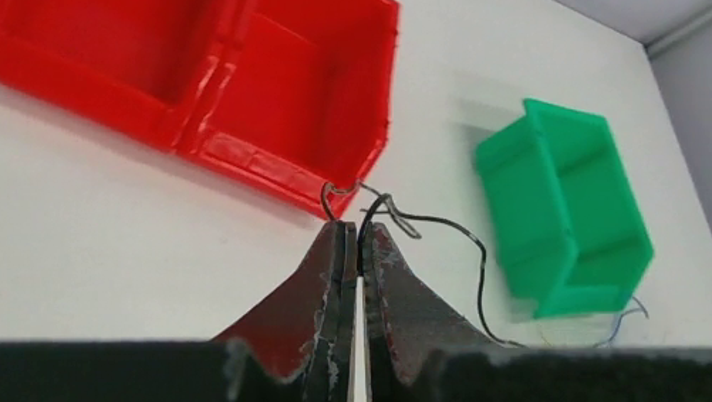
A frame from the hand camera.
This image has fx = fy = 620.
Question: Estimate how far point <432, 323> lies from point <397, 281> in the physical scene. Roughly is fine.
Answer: I'd say 18 millimeters.

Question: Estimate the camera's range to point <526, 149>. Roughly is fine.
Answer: Approximately 527 millimeters.

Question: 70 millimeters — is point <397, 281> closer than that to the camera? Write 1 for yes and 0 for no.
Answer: 0

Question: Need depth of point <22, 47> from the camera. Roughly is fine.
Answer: That's 329 millimeters.

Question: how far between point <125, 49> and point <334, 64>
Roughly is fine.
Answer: 170 millimeters or so.

